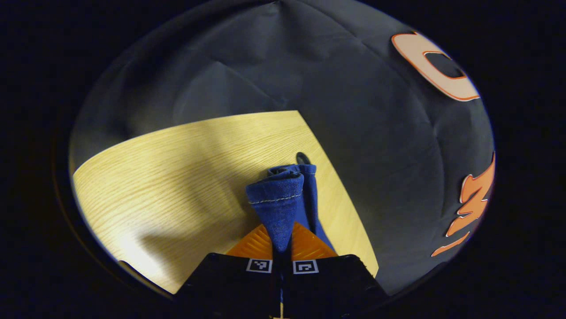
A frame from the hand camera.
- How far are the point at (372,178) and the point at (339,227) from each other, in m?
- Roughly 0.211 meters.
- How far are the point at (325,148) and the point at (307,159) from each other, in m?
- Roughly 0.154 meters.
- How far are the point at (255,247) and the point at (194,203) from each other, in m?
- Roughly 0.087 meters.
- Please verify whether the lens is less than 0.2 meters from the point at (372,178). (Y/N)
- N
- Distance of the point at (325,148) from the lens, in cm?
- Roughly 47.1 centimeters.
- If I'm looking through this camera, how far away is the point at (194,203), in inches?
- Depth: 5.0 inches.
